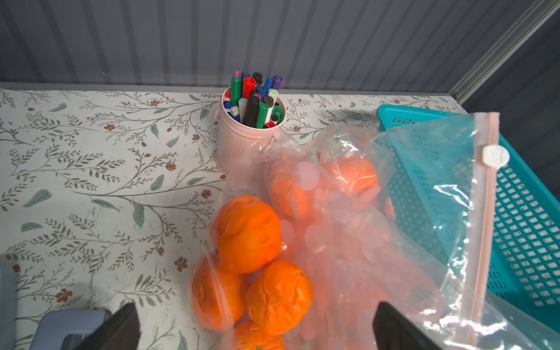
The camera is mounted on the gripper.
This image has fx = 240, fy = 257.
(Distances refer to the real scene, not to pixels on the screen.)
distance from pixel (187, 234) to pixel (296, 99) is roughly 38.1 cm
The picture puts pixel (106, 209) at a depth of 30.8 cm.
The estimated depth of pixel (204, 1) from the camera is 41.0 cm.
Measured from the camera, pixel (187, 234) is 32.5 cm away.
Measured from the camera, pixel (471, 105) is 82.7 cm away.
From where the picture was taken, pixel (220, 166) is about 39.6 cm away.
